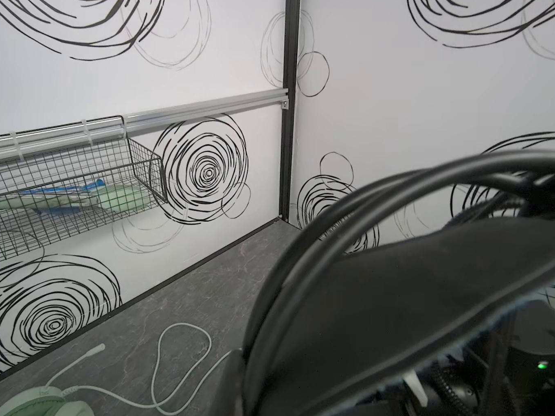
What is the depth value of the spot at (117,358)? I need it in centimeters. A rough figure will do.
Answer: 55cm.
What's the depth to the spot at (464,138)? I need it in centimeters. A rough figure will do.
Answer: 62cm.
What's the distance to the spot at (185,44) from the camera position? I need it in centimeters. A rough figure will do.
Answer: 60cm.
